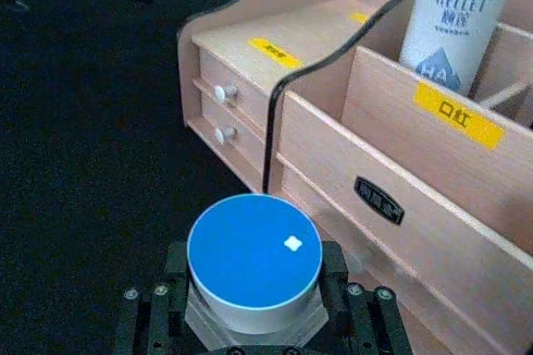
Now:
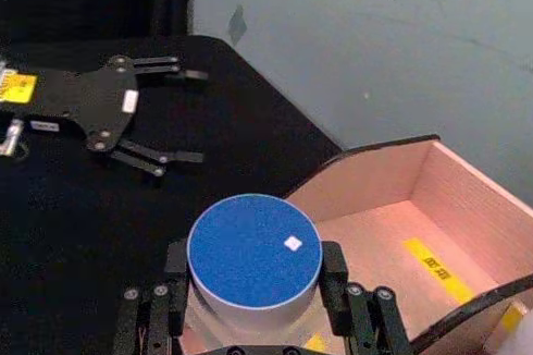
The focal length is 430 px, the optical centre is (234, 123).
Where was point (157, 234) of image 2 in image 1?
[149, 74]
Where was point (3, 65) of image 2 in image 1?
out of view
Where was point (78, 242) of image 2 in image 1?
[84, 87]
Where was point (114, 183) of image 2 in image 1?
[101, 49]
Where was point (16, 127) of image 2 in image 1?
out of view
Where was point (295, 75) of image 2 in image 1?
out of view
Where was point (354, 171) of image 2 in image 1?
out of view
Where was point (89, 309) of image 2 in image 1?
[110, 122]
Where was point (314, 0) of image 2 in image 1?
out of view
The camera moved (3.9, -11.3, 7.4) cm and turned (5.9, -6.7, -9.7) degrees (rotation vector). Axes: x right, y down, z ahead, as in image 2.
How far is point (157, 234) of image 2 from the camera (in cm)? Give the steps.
Match in image 1: (149, 74)
Lens distortion: small
Without the rotation = (149, 74) rotated by (-5.9, 6.7, 9.7) degrees = (206, 110)
Shift in y = 110 - 234 = -124 px
Pixels from centre = 110 - 123 = -13 px
Depth = (focal length * move down - pixels from centre * move ahead) / shift = (430 * (-11.3) - (-13) * 7.4) / (-124) = (-4859 - (-96.2)) / (-124) = -4762.8 / (-124) = 38.4 cm
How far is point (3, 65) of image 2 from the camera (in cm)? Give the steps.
Match in image 1: out of view, so can't triangulate
Depth ~ 30.5 cm
